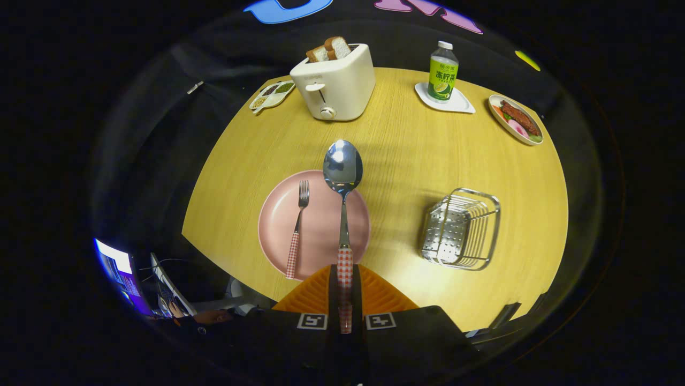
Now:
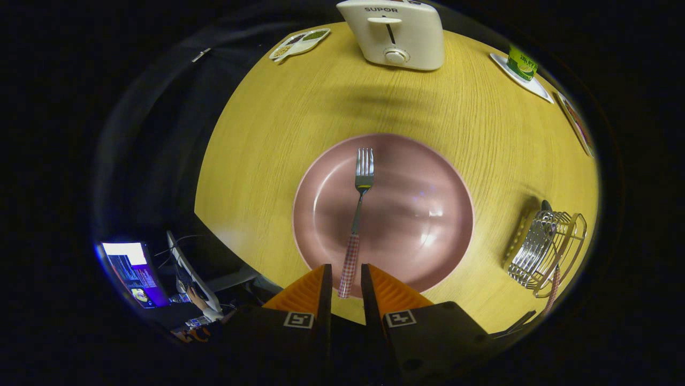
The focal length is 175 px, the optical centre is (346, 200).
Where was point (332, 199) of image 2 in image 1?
[283, 214]
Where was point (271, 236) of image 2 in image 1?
[243, 246]
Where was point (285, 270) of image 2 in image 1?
[252, 271]
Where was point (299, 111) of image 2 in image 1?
[267, 157]
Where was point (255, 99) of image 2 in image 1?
[237, 146]
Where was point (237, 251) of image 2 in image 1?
[217, 261]
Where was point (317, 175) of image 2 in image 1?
[274, 199]
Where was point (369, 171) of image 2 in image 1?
[307, 194]
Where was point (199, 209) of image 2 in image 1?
[187, 230]
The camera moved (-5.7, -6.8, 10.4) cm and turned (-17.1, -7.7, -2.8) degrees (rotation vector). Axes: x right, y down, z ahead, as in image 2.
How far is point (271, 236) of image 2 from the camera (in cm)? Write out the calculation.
Match in image 1: (243, 246)
Lens distortion: too large to triangulate
Depth by eye ≈ 26.2 cm
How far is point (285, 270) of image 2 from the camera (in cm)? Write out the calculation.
Match in image 1: (252, 271)
Lens distortion: too large to triangulate
Depth by eye ≈ 25.3 cm
